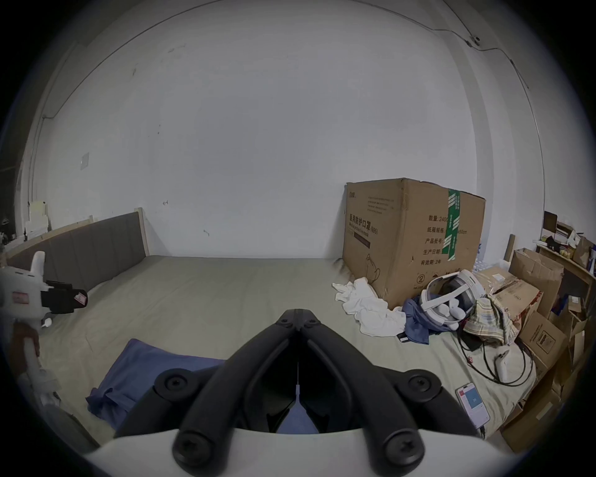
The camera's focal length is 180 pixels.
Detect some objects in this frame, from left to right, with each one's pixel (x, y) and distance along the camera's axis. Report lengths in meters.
white cloth: [359, 299]; 0.614 m
large brown cardboard box: [401, 234]; 0.513 m
dark blue cloth: [418, 327]; 0.459 m

